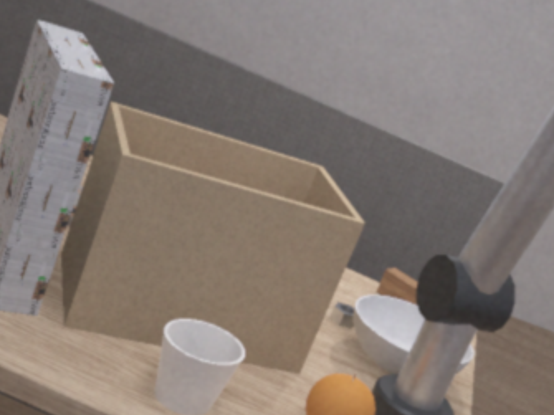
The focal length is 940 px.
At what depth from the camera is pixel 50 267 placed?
1.083 m

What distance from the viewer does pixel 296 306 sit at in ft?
3.808

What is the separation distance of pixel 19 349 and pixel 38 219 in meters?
0.143

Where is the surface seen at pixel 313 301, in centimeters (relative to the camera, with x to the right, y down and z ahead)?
(4.5, 11.7, 116.3)

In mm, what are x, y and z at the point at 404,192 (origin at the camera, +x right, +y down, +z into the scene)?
(235, -28, 1721)

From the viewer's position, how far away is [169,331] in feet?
3.395

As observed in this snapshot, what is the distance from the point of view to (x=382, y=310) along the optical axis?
1396 mm

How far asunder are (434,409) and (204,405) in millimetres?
310

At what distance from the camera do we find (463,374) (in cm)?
139.0

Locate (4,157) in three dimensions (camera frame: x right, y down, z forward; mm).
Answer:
(-327, -59, 1167)

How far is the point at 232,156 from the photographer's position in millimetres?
1272

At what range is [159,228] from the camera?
3.547 feet

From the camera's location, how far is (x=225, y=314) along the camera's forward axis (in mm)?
1143

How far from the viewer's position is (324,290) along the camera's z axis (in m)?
1.160
